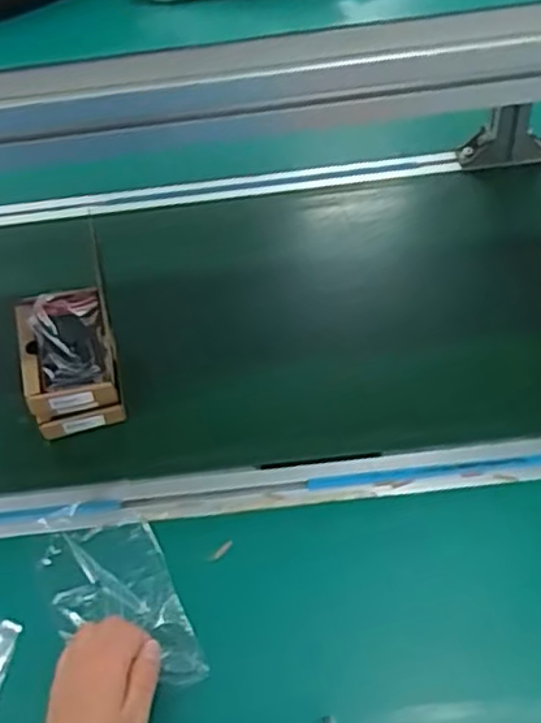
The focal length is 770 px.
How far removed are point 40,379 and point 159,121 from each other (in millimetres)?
364

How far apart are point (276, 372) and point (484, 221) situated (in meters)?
0.34

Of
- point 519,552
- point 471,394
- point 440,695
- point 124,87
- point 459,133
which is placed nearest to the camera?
point 124,87

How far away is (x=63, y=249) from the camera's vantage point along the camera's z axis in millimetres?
1022

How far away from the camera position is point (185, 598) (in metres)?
0.64

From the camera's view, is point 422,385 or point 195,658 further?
point 422,385

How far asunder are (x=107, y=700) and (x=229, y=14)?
467 millimetres

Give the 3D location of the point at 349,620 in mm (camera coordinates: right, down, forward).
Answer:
(63, 206, 630)

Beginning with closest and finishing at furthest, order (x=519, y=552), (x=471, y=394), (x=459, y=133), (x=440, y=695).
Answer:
(x=440, y=695) → (x=519, y=552) → (x=471, y=394) → (x=459, y=133)

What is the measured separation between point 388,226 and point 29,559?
1.795ft

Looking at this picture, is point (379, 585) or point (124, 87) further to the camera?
point (379, 585)

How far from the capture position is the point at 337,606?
637mm

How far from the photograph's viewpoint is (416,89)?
423 millimetres

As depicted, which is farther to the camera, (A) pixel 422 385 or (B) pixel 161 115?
(A) pixel 422 385

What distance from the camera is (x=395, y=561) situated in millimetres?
659

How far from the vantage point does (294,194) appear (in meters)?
0.99

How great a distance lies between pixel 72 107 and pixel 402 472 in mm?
443

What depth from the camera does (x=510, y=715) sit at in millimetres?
586

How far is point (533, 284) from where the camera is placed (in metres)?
0.87

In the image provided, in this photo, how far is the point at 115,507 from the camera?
70.6 cm

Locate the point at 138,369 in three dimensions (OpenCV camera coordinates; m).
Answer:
(-0.141, 0.009, 0.821)

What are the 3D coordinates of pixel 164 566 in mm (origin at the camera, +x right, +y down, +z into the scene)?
(-88, 169, 651)

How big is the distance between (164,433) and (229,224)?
31.2 centimetres
